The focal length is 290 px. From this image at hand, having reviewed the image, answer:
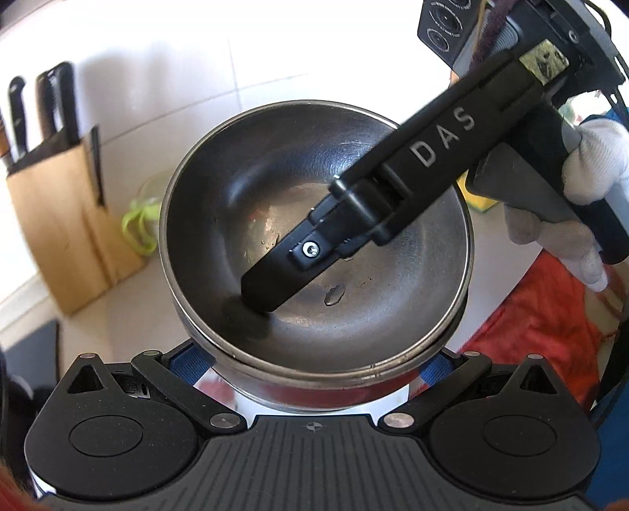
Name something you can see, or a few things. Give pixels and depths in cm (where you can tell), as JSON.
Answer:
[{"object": "wooden knife block", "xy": [59, 220]}, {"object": "green-lidded jar", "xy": [142, 220], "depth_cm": 33.5}]

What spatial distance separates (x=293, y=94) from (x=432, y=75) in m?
0.27

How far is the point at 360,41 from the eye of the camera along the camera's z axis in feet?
1.46

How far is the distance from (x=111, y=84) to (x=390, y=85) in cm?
51.5

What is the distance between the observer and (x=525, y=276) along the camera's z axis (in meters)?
0.27

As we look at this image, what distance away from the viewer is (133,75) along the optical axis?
28.6 centimetres

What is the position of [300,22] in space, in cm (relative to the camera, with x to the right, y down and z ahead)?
(-2.6, -40.2, 37.1)

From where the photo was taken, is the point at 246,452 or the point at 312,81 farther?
the point at 312,81

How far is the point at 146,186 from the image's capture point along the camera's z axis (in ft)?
1.04

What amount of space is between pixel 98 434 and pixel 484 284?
325 millimetres

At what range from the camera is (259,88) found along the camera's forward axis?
16.37 inches

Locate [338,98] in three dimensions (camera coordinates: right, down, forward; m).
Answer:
(0.044, -0.318, 0.504)

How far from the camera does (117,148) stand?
1.098 ft

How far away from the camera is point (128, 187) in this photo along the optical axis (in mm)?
377

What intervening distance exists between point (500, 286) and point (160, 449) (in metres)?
0.32

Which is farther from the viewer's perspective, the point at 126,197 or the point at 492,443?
the point at 126,197

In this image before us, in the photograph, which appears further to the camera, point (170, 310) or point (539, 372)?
point (170, 310)

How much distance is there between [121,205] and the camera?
38.4 centimetres
